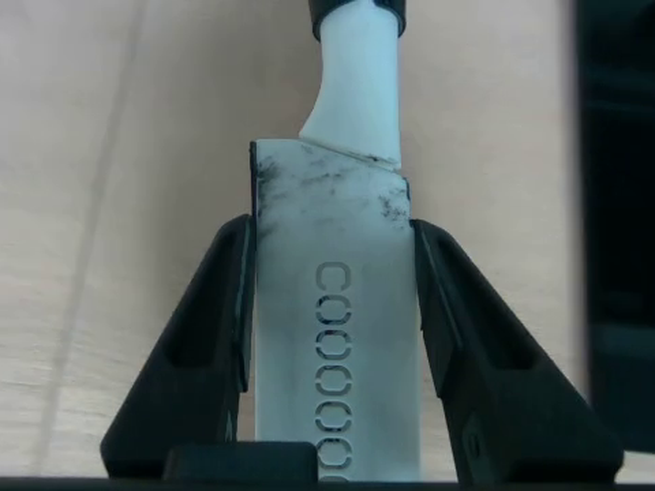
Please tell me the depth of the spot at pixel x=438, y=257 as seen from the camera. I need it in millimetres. 115 millimetres
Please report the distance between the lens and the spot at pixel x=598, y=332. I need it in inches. 7.8 inches
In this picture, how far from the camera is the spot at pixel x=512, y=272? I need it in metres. 0.201 metres
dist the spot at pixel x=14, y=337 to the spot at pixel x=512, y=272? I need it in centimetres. 20.8 centimetres
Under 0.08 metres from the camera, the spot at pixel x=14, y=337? No
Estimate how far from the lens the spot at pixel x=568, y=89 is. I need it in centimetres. 22.8 centimetres
